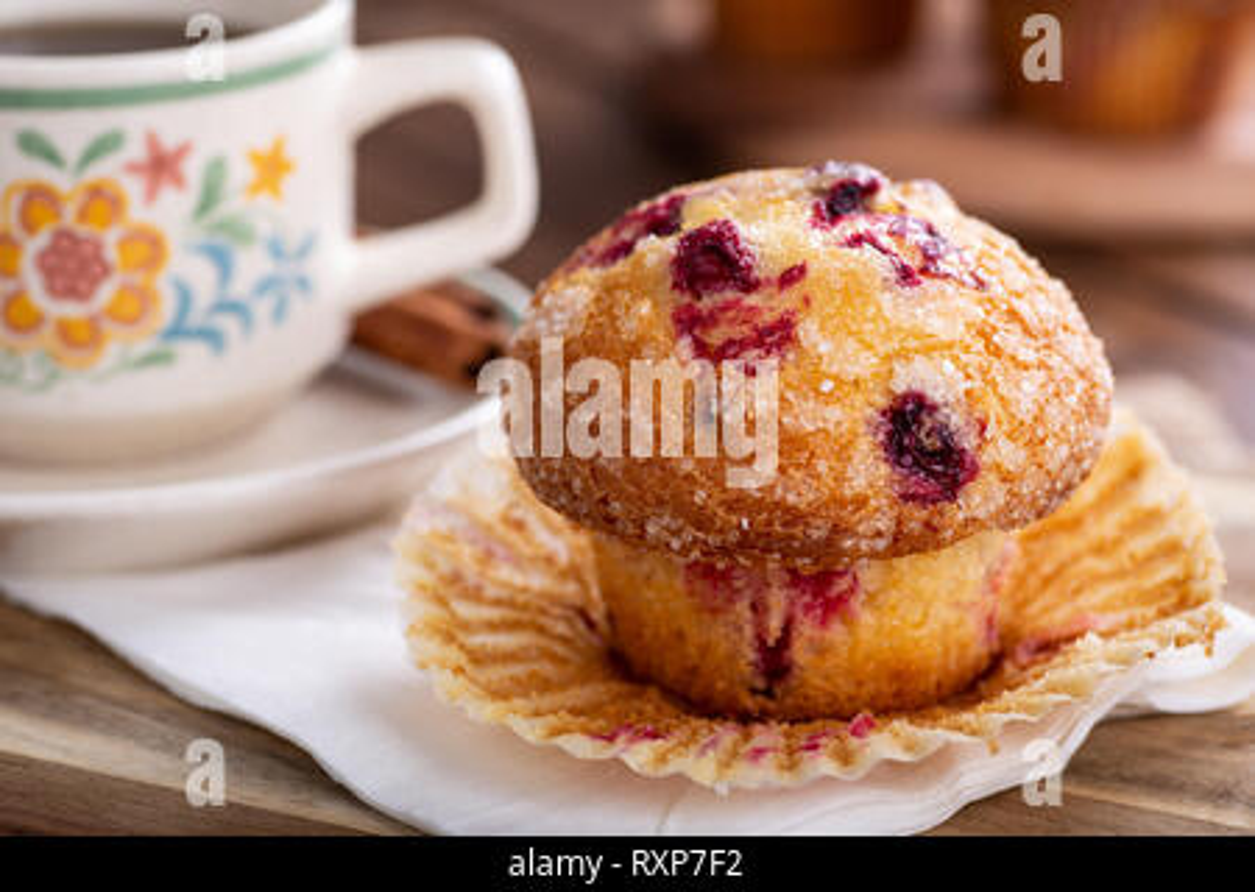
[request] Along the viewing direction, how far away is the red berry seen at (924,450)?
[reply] 375 millimetres
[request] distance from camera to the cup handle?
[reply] 499 millimetres
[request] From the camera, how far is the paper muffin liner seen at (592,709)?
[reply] 403 millimetres
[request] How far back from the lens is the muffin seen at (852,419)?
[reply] 374 millimetres
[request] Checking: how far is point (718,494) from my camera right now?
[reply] 375 millimetres
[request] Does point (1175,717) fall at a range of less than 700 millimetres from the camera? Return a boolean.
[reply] true
